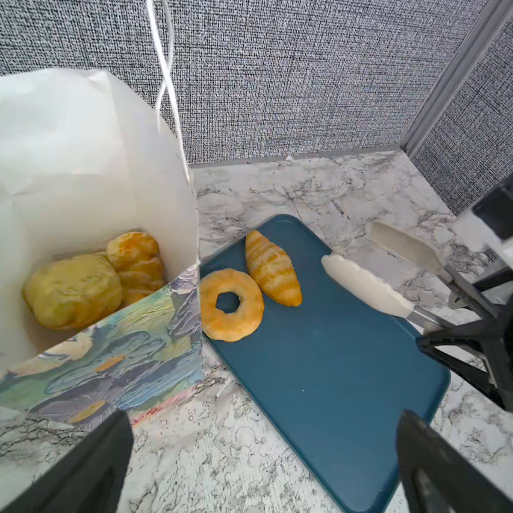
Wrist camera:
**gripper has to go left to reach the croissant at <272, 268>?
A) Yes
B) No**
B

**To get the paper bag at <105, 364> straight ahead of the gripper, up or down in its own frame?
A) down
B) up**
A

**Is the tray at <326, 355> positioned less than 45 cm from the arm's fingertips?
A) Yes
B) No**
A

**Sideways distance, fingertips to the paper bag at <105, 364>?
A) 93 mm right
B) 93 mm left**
B

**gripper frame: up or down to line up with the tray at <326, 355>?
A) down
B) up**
A

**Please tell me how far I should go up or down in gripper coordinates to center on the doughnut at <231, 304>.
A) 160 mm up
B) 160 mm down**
B

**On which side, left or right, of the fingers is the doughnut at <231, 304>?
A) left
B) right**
A

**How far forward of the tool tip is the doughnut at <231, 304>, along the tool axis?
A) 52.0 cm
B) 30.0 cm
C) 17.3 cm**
B

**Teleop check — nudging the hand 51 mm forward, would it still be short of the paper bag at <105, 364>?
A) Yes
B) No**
A

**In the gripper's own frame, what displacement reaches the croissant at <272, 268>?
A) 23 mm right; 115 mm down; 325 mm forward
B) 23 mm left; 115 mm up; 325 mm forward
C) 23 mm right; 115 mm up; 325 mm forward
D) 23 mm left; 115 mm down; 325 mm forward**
A

